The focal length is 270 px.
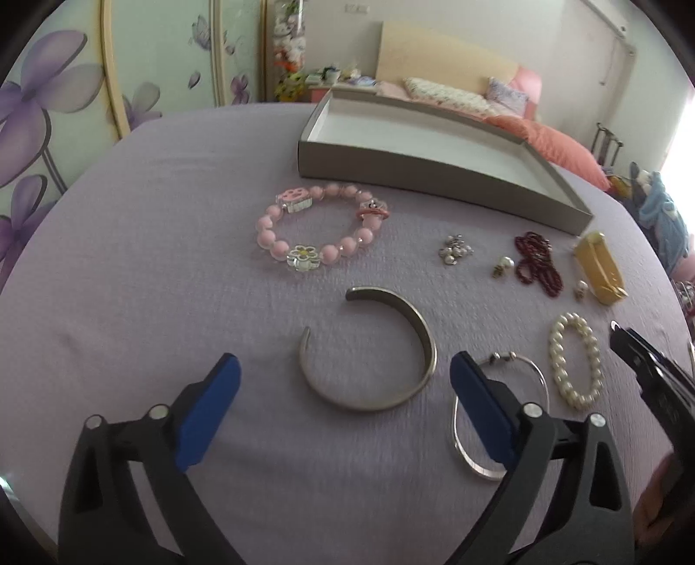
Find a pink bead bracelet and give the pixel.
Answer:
(303, 257)

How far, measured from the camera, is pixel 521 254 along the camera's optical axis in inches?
7.41

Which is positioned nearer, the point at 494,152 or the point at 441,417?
the point at 441,417

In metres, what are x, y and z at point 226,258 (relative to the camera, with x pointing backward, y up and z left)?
(-0.156, 0.016, 0.076)

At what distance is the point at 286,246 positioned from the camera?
155mm

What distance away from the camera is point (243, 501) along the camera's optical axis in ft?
0.262

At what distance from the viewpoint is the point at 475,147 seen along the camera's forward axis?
0.312 meters

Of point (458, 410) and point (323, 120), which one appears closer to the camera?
point (458, 410)

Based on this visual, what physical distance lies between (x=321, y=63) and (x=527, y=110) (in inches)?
71.43

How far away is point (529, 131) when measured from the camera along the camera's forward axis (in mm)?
905

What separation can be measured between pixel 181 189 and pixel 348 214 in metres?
0.154

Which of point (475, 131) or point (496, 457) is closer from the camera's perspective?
point (496, 457)

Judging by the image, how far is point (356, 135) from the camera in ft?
0.903

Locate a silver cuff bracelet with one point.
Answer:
[425,339]

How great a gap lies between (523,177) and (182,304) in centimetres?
40.1

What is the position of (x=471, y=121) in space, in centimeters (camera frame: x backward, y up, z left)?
(-32.4, 25.1, -19.3)

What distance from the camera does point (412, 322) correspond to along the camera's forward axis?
5.54 inches

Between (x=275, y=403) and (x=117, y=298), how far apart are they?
0.422 ft

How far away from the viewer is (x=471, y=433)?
0.107 metres

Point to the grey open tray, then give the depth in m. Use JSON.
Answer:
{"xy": [434, 170], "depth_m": 0.196}
